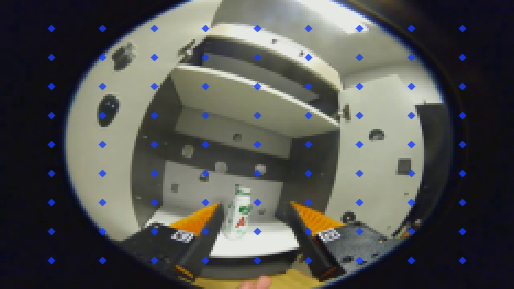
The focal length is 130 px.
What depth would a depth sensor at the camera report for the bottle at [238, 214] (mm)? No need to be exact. 297 millimeters
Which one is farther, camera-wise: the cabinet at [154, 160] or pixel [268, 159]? Pixel [268, 159]
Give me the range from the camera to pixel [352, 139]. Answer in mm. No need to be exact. 299 millimeters
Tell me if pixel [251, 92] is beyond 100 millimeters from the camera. Yes
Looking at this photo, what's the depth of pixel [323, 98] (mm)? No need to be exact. 442 millimeters
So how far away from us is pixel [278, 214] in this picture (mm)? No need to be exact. 520 millimeters
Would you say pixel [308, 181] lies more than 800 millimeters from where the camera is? No
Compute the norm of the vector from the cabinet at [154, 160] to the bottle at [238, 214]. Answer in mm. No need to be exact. 287 millimeters
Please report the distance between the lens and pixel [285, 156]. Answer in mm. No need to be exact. 570 millimeters
